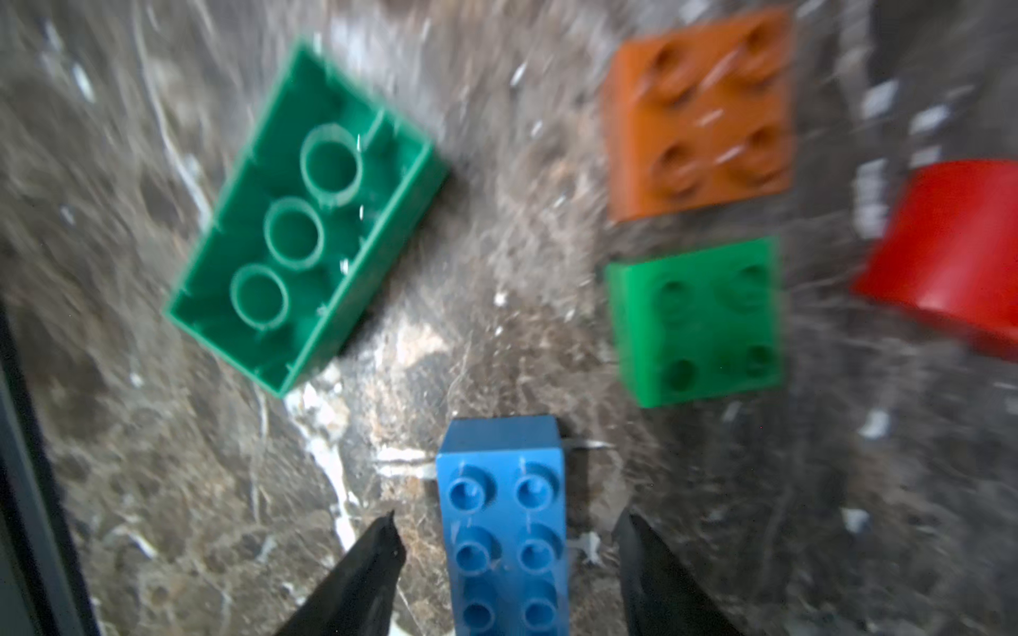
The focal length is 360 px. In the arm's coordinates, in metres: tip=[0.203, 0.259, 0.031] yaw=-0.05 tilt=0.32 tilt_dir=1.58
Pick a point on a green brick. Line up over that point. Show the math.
Green brick: pixel (694, 306)
Where the gripper would land: (506, 530)
Gap right in the picture ≈ 0.042 m
Gap up in the picture ≈ 0.056 m
Picture right, in the arm's axes = (cos(yaw), sin(yaw)) = (cos(-0.05), sin(-0.05)) = (0.999, -0.050)
Picture up, in the arm's axes = (-sin(yaw), cos(yaw)) = (0.050, 0.999)
Move = gap right × picture right + gap up × picture up = 0.042 × (0.999, -0.050) + 0.056 × (0.050, 0.999) = (0.045, 0.054) m
Goal = tip + move = (0.203, 0.259) + (0.045, 0.054) = (0.248, 0.313) m
Length of the move = √(0.045² + 0.054²) = 0.070 m
Lined up to begin with (within 0.02 m)? 0.070 ≥ 0.02, so no
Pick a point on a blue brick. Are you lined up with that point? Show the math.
Blue brick: pixel (500, 462)
Where the gripper would land: (506, 530)
Gap right in the picture ≈ -0.001 m
Gap up in the picture ≈ 0.021 m
Picture right, in the arm's axes = (cos(yaw), sin(yaw)) = (cos(-0.05), sin(-0.05)) = (0.999, -0.050)
Picture up, in the arm's axes = (-sin(yaw), cos(yaw)) = (0.050, 0.999)
Move = gap right × picture right + gap up × picture up = -0.001 × (0.999, -0.050) + 0.021 × (0.050, 0.999) = (0.000, 0.021) m
Goal = tip + move = (0.203, 0.259) + (0.000, 0.021) = (0.203, 0.280) m
Length of the move = √(0.000² + 0.021²) = 0.021 m
Lined up (within 0.02 m)? 0.021 ≥ 0.02, so no
